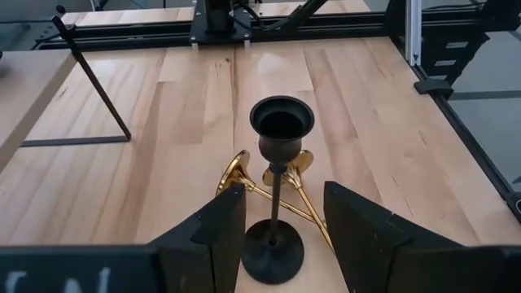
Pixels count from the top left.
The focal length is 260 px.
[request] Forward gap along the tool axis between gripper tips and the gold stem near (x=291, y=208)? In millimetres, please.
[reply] 159
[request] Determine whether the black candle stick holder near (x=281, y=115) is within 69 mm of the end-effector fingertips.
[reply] yes
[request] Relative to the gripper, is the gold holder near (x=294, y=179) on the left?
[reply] no
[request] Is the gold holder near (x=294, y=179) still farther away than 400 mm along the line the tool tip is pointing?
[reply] no
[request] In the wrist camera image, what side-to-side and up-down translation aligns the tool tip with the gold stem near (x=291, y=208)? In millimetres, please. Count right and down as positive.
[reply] [22, 109]
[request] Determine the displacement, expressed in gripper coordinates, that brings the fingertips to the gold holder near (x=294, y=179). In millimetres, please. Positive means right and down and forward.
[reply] [25, 78, 171]
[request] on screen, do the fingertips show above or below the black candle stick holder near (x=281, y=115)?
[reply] below
